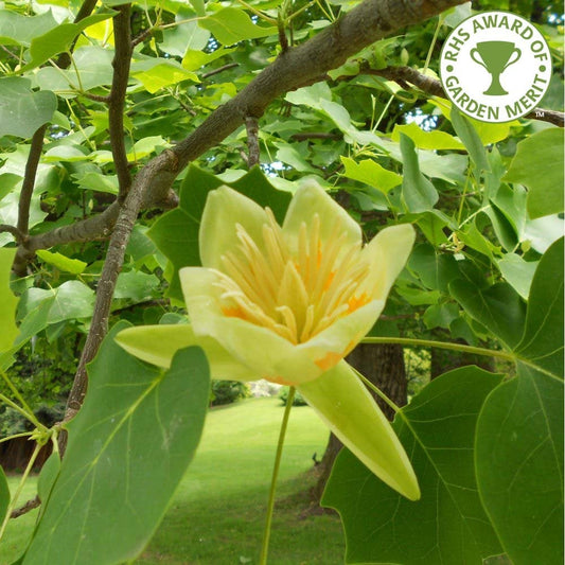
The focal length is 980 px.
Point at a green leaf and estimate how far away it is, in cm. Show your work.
Location: (523, 465)
Edge pixels: (518, 366), (529, 563)
Span in pixels = √((529 - 518)² + (563 - 366)²) = 197 px
Physical span ≈ 4.9 cm
Depth = focal length · physical span / span in pixels = 980 · 4.9 / 197 = 24.4 cm
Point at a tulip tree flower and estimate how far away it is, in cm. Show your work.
Location: (290, 312)
Edge pixels: (206, 204), (418, 496)
Span in pixels = √((418 - 206)² + (496 - 204)²) = 361 px
Physical span ≈ 9.0 cm
Depth = focal length · physical span / span in pixels = 980 · 9.0 / 361 = 24.4 cm
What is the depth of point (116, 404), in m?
0.247
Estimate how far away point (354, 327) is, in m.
0.225
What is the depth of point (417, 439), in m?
0.281
